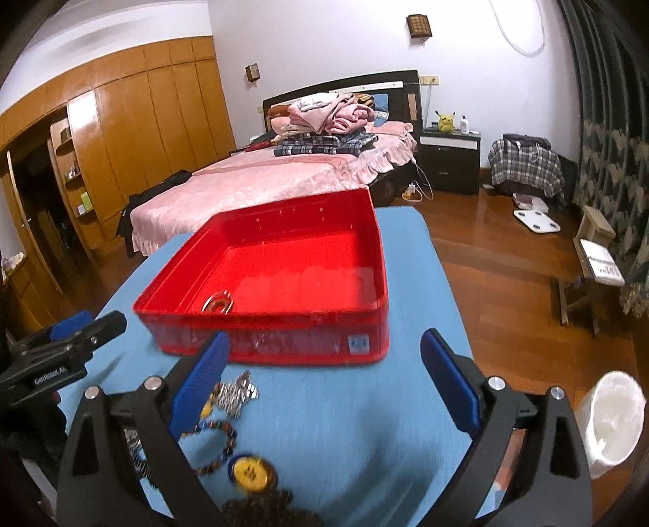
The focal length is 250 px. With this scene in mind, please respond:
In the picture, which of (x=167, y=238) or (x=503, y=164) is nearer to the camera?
(x=167, y=238)

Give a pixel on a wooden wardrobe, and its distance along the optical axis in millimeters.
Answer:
(134, 134), 2068 millimeters

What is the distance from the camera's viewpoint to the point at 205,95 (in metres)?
2.656

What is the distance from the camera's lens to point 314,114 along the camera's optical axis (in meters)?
1.184

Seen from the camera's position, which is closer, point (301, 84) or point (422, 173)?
point (422, 173)

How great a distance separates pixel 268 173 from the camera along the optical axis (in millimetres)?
1100

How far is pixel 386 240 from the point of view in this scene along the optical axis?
1.161 ft

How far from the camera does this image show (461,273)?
1.006 metres

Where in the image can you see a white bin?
(613,422)

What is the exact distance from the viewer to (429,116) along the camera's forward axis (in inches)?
70.36

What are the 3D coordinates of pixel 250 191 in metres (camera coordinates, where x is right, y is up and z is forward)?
(-0.292, 0.291, 0.902)

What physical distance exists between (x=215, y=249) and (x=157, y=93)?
3.447 m

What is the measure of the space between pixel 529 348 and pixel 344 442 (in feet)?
2.806

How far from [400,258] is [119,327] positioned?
316mm

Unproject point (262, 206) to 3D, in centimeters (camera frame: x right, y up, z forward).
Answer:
(-9.7, 9.1, 36.5)

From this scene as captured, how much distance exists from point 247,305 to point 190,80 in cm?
381.6

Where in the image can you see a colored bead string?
(215,442)

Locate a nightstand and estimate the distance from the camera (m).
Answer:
(450,158), 1.591 m

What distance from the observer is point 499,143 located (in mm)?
1387

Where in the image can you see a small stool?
(598, 225)

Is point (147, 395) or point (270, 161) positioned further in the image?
point (270, 161)

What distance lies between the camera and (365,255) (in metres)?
0.322
